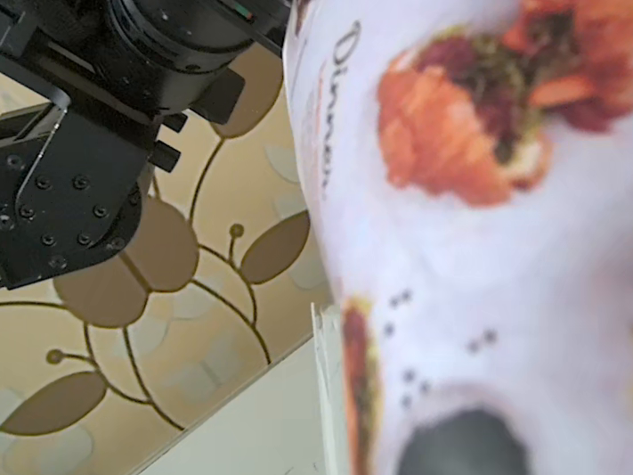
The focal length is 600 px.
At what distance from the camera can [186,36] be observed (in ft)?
0.655

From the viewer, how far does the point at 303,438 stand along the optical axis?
0.617 m

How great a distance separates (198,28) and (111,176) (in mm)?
78

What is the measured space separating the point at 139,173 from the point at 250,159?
1.617 feet

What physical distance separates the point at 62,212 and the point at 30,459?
1.933ft

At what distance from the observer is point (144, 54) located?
21.2 centimetres

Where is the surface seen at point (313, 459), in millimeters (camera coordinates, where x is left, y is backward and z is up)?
(-3, -590, -191)

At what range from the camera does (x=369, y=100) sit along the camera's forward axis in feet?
0.243

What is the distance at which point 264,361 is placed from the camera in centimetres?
81.5

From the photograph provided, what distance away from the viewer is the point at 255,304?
79.2 cm

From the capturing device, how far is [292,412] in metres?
0.654

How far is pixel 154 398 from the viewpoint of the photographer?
780 mm

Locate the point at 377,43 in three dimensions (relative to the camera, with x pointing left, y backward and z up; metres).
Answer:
(-0.008, -0.076, 0.024)

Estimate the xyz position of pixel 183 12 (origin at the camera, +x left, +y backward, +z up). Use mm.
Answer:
(41, -192, 68)

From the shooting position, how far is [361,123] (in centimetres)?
7.5
